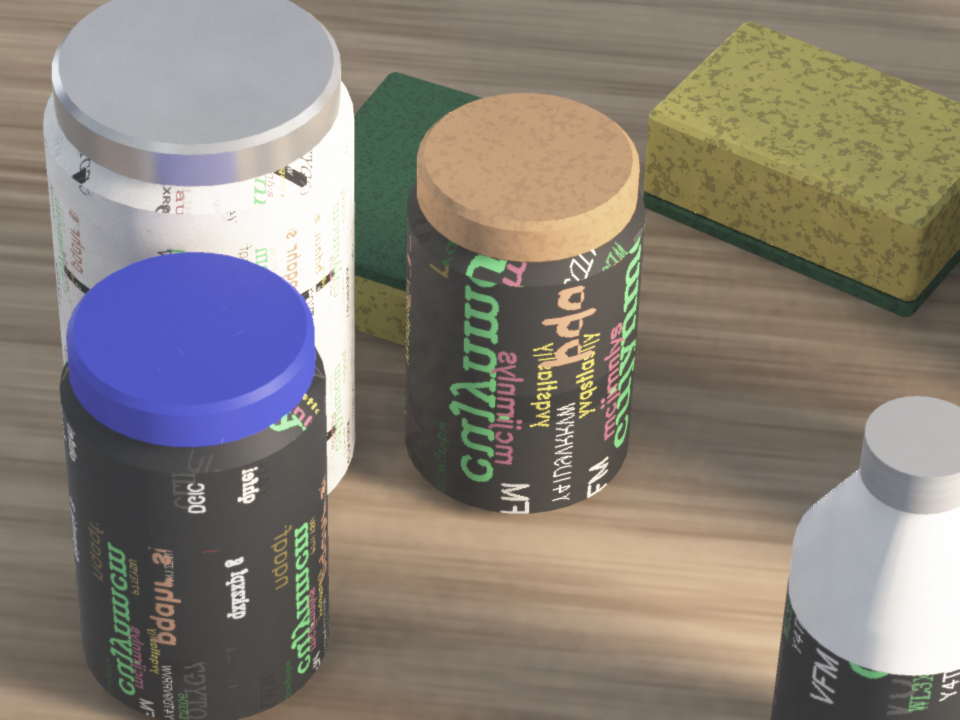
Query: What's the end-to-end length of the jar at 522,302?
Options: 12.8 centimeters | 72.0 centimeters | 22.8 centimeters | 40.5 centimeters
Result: 12.8 centimeters
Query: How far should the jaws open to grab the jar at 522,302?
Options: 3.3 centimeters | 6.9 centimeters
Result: 6.9 centimeters
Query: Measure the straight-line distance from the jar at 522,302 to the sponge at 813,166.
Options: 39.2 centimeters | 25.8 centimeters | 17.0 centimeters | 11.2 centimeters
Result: 17.0 centimeters
